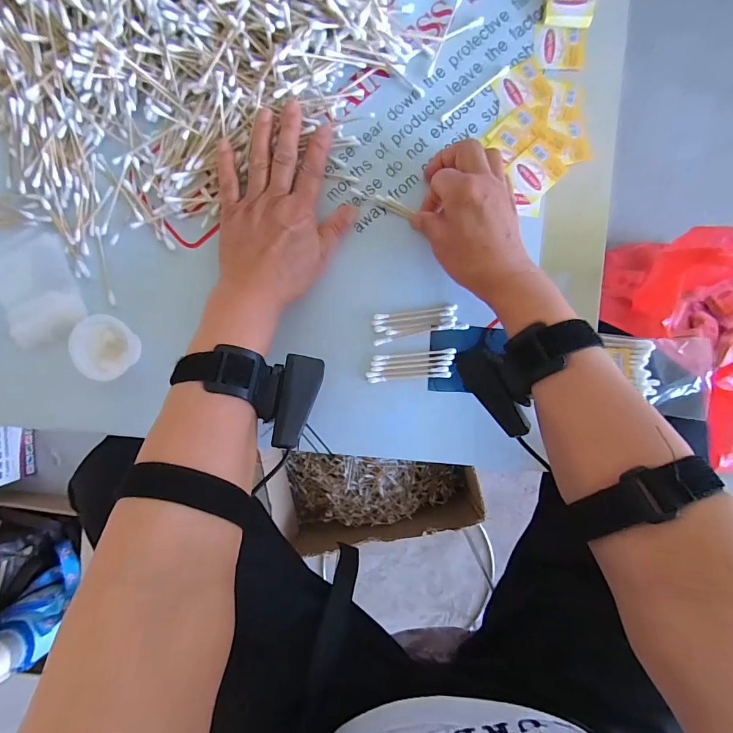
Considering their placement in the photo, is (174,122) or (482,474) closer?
(174,122)

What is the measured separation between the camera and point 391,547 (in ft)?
2.75

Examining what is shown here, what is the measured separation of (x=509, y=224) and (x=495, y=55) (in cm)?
17.6

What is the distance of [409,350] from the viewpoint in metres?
0.36

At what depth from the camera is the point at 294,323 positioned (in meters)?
0.36

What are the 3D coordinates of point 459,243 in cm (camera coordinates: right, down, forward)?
(6.9, -9.1, 29.7)

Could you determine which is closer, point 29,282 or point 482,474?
point 29,282

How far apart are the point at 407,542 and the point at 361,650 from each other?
505 millimetres

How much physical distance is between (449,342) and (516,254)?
100 millimetres

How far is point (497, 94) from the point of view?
1.156ft

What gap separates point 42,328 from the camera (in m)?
0.36

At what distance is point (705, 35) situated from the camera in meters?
0.82

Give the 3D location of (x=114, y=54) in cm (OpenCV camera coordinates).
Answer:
(-19.9, -24.6, 31.6)

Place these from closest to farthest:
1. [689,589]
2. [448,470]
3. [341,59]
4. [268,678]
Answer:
[689,589] < [268,678] < [341,59] < [448,470]

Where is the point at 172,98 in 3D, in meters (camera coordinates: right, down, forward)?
(-0.167, -0.231, 0.346)

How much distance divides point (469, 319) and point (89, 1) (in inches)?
15.32

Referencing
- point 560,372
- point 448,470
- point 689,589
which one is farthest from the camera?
point 448,470

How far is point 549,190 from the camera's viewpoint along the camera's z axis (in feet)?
1.17

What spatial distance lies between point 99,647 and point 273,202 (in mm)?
303

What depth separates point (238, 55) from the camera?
1.088ft

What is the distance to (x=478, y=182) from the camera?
0.29 meters

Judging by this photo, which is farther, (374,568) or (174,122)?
(374,568)

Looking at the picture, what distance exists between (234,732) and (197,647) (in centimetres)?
13.7
